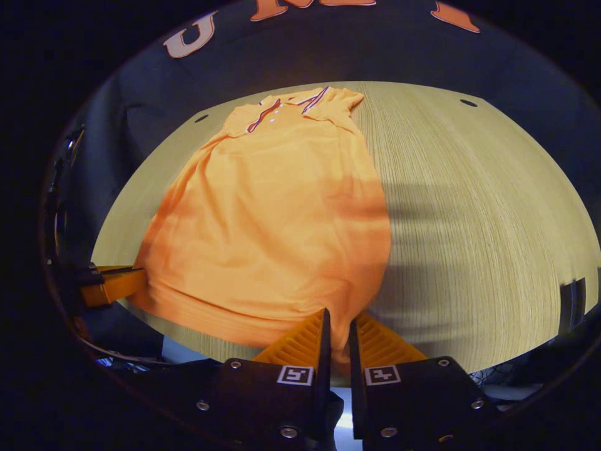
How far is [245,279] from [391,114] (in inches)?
13.90

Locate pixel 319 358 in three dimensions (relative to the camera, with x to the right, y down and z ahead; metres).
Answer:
(0.006, 0.077, 0.082)

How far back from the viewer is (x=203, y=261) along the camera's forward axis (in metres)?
0.179

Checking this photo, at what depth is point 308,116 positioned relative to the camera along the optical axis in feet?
0.929

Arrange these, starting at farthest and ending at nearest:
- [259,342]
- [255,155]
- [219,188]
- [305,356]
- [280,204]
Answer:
1. [255,155]
2. [219,188]
3. [280,204]
4. [259,342]
5. [305,356]

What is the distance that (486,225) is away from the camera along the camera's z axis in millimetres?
131

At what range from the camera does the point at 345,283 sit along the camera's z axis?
0.137 metres

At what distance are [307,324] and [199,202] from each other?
19.7cm

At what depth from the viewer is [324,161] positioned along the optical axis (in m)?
0.214

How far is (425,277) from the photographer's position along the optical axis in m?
0.127

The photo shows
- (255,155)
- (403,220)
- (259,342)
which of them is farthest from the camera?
(255,155)

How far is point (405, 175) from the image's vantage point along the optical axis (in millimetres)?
187

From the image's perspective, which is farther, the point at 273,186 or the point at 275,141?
the point at 275,141

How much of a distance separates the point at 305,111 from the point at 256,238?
0.844 feet

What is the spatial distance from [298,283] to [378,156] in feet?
0.597

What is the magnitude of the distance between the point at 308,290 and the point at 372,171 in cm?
14.7

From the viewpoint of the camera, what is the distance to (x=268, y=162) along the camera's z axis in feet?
0.772

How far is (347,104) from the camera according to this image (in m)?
0.295

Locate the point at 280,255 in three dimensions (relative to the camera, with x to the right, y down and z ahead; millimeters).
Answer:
(-17, 28, 163)

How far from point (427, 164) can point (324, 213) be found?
143 mm

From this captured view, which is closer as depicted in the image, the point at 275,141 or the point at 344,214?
the point at 344,214

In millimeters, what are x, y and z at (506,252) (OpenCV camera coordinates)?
(189, 27, 110)
